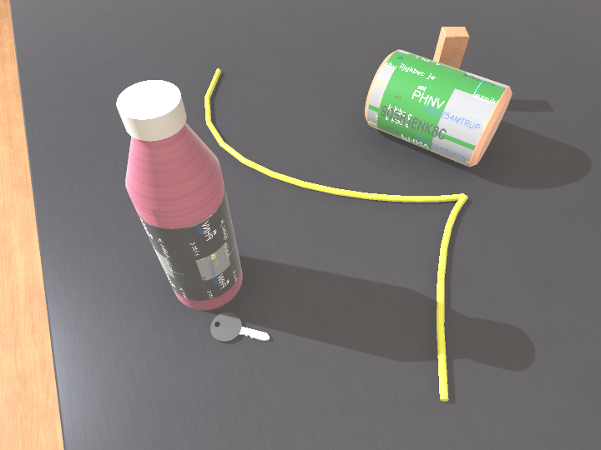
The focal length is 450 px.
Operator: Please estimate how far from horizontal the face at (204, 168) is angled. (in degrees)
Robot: 68
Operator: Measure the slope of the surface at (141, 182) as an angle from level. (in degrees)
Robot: 68
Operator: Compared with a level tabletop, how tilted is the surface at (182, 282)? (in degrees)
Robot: 90
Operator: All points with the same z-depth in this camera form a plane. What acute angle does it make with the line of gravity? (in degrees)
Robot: 53
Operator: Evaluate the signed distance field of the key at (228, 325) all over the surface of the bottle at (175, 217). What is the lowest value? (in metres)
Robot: 0.007
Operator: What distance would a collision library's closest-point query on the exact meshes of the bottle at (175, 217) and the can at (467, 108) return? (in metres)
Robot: 0.178
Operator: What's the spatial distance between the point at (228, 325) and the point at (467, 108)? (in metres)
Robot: 0.256
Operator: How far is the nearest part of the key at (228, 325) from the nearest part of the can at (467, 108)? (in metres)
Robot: 0.217
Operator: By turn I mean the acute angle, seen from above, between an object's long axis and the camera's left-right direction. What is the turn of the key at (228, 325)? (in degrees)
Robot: 3
